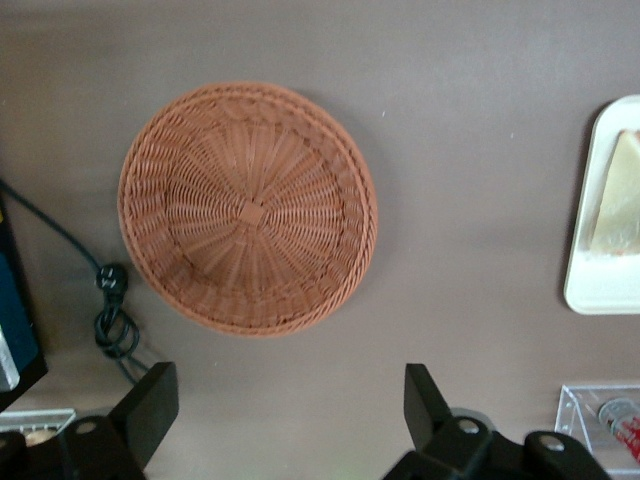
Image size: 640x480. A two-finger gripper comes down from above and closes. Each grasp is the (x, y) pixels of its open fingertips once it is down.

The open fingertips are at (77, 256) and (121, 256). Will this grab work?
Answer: No

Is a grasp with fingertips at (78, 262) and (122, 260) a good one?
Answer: No

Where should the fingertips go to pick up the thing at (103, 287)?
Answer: [[91, 308], [133, 307]]

